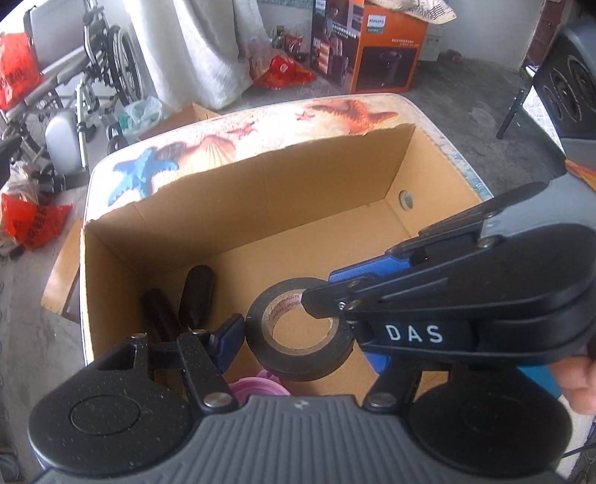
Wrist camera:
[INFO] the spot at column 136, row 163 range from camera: 35 centimetres
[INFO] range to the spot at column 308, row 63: 143 centimetres
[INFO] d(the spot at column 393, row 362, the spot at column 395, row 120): 45 centimetres
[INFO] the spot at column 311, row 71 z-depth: 142 centimetres
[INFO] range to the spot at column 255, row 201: 24 centimetres
